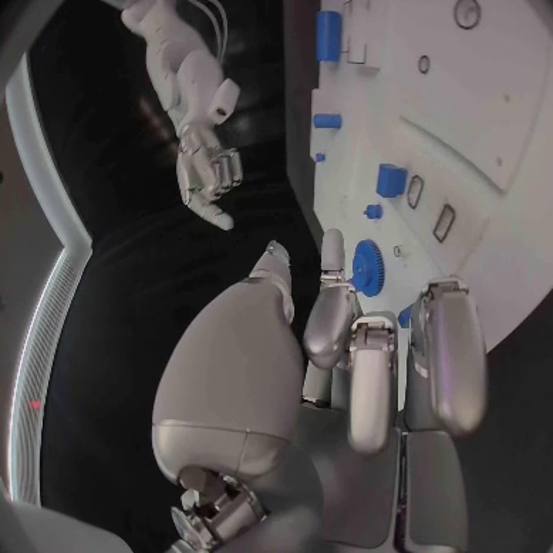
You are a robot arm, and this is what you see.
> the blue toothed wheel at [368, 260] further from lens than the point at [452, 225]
yes
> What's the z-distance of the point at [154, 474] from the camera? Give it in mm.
358 millimeters
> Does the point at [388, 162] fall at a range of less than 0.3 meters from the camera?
yes
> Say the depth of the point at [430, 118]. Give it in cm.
9.2 centimeters
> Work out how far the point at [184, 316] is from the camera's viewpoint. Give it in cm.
62.2 centimeters
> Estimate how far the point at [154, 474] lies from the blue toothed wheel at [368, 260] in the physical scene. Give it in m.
0.635 meters
